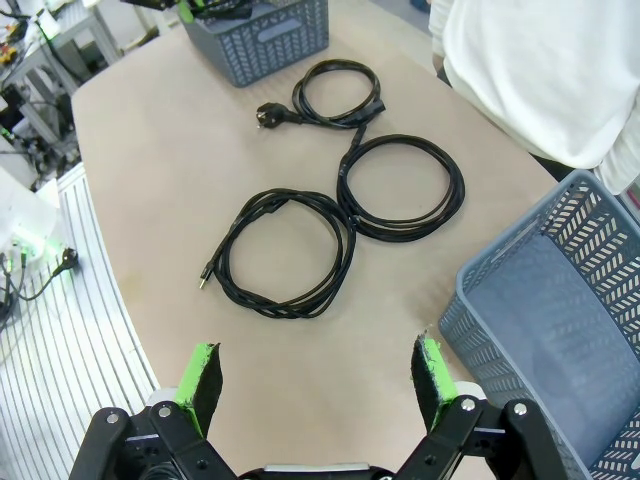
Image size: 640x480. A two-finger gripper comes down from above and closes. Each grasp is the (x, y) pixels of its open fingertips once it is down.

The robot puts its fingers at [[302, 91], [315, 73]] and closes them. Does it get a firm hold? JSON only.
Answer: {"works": false, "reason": "too_narrow"}

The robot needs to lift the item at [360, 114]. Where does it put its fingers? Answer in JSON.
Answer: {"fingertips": [[287, 87], [316, 90]]}

